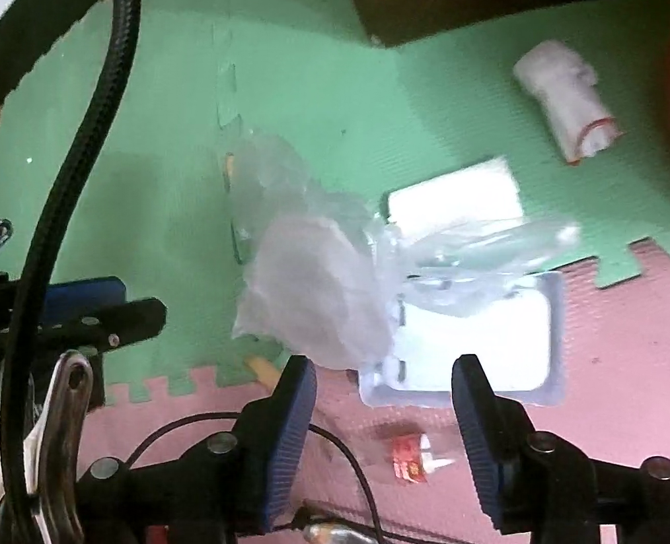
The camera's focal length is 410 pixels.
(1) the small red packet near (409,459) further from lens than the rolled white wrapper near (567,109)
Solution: Yes
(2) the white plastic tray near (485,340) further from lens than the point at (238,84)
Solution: No
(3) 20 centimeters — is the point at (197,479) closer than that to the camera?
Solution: Yes
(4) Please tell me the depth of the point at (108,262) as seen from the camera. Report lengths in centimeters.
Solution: ~35.7 centimeters
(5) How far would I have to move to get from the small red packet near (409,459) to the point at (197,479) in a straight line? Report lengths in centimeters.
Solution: ~18.9 centimeters
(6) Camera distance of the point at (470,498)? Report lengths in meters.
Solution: ~0.225 meters
